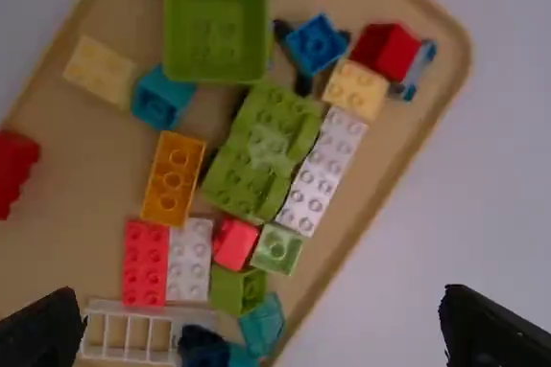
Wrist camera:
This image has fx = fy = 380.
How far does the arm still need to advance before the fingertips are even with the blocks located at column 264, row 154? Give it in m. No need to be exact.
The blocks located at column 264, row 154 lie ahead of the gripper tips, along the gripper axis, by 0.17 metres.
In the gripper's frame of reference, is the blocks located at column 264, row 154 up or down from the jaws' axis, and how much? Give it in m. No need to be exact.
The up/down move of the end effector in its own frame that lines it up with the blocks located at column 264, row 154 is 0.03 metres down.
